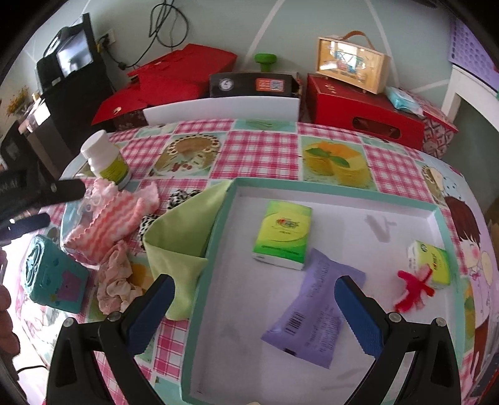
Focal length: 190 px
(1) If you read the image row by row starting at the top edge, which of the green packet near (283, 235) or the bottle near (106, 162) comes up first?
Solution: The bottle
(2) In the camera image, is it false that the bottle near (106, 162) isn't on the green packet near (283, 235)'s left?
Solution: Yes
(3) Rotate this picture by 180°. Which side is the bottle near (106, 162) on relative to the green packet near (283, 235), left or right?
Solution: Right
